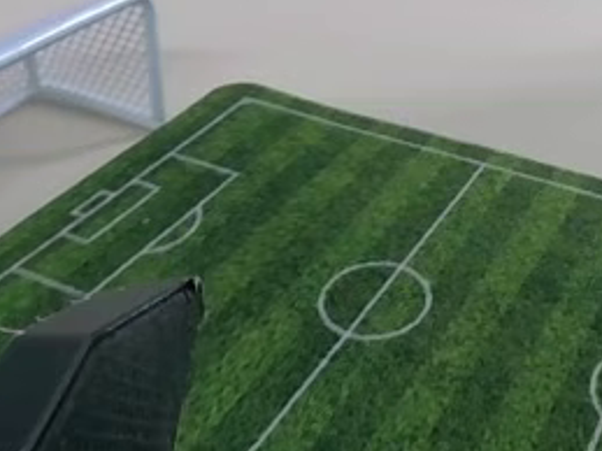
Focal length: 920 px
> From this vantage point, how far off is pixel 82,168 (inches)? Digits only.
13.3
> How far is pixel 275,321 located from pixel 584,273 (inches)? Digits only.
3.8
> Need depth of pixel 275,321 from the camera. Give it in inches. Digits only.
10.4
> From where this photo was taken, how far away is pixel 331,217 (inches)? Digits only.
12.0
